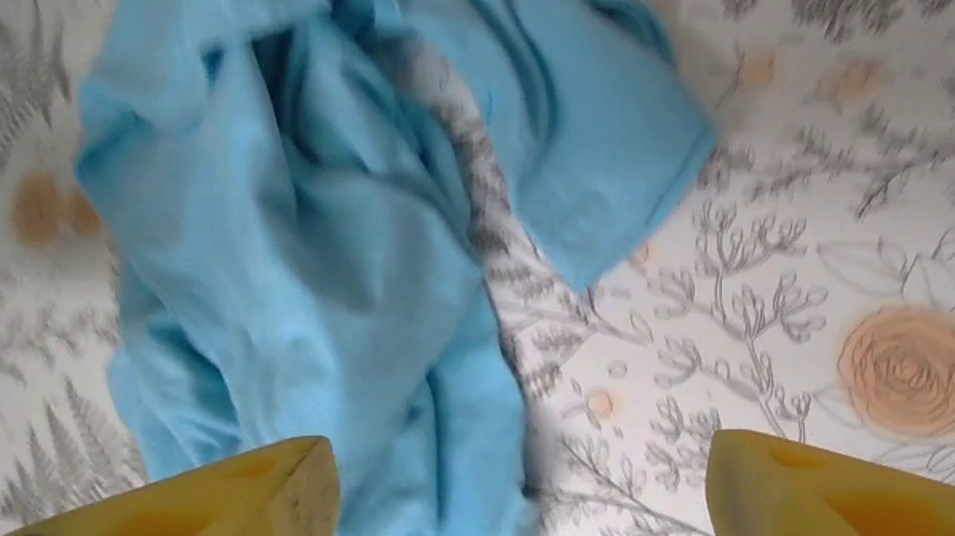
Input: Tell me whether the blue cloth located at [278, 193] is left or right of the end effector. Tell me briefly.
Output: It's left for the blue cloth.
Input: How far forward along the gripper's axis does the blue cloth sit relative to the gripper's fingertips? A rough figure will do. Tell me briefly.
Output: Around 115 millimeters to go.
